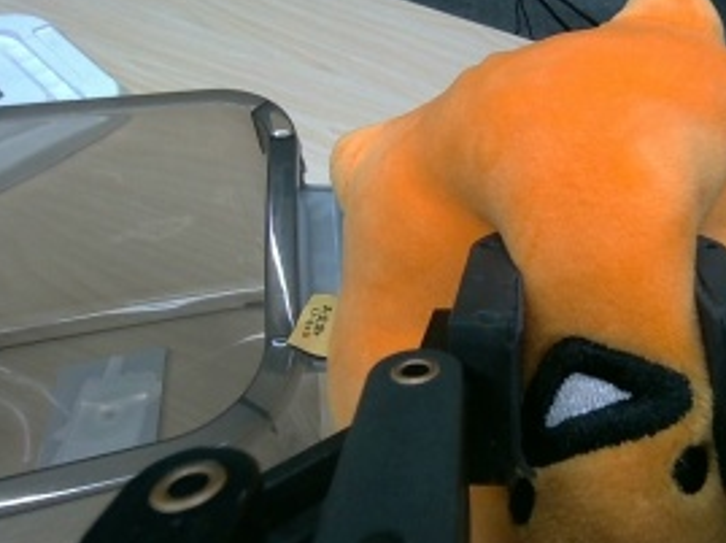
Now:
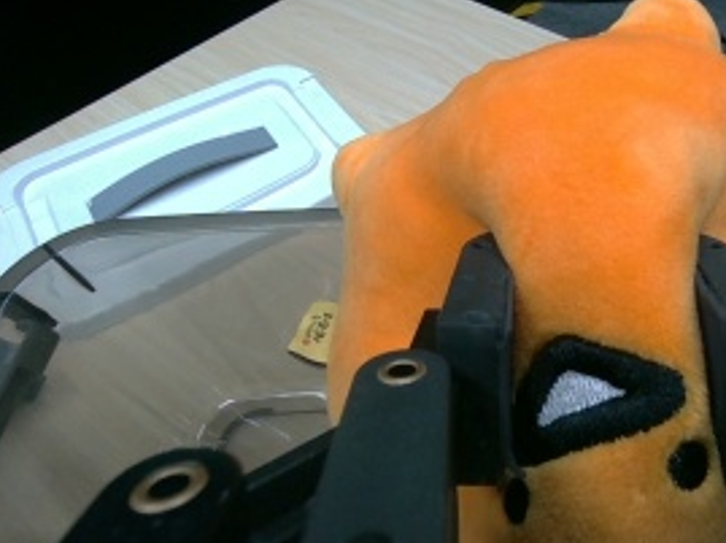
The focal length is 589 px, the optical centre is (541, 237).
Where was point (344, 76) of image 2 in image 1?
[90, 25]
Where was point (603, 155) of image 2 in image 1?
moved
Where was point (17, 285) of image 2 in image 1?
out of view
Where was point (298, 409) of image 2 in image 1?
[27, 341]
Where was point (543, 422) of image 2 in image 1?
moved
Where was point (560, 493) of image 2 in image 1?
moved
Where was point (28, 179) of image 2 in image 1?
out of view
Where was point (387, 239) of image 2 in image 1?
moved
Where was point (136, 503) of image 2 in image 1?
on the gripper
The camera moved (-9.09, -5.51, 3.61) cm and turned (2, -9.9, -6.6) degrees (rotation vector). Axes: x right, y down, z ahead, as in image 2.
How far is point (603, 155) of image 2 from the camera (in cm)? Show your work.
In image 1: it moved, so can't triangulate
Estimated depth ≈ 8.0 cm
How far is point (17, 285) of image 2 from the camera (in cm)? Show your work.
In image 1: out of view, so can't triangulate
Estimated depth ≈ 23.1 cm
